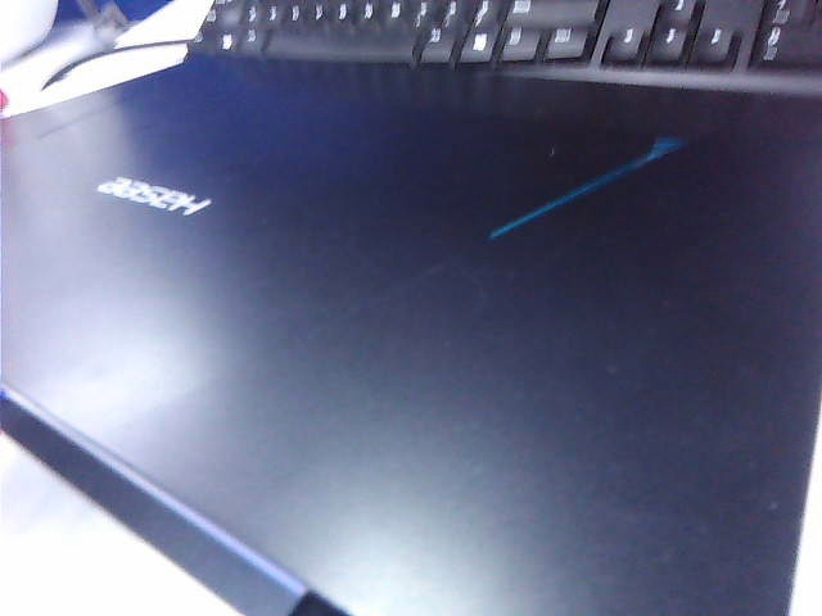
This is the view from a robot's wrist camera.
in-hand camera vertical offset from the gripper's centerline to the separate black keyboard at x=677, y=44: Up by 4.4cm.
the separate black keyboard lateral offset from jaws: Right by 12.1cm.
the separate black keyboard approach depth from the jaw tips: 22.9cm.
